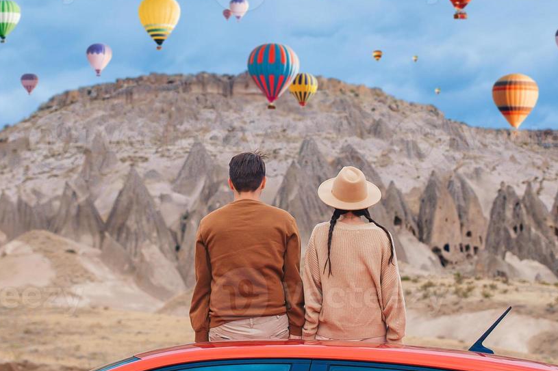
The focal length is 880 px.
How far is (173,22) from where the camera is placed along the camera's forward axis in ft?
174

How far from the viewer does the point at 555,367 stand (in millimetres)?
4017

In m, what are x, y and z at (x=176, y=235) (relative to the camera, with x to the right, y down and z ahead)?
(-7.17, 3.51, 61.88)

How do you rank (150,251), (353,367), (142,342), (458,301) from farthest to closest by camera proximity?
(150,251) > (458,301) > (142,342) > (353,367)

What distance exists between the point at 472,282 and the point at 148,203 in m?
29.1

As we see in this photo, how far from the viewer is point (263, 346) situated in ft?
12.8

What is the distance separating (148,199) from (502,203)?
23483mm

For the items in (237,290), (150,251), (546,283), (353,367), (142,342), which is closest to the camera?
(353,367)

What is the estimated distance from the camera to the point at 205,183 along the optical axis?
233 ft

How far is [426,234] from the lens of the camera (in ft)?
206

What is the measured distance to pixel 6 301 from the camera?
3918 cm

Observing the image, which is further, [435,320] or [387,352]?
[435,320]

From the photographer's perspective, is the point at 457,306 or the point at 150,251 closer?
the point at 457,306

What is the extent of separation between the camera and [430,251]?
58.1 metres

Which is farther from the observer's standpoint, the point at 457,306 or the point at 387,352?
the point at 457,306

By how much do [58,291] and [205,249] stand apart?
1516 inches

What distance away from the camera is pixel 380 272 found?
5418 mm

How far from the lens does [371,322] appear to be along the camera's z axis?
545 centimetres

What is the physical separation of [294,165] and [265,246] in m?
52.4

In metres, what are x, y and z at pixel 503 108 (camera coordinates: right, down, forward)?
(12.98, -4.47, 50.44)

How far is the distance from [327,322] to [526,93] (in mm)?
47159

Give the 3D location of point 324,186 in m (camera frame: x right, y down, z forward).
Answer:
(0.30, 0.01, 5.81)

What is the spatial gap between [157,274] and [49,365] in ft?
107
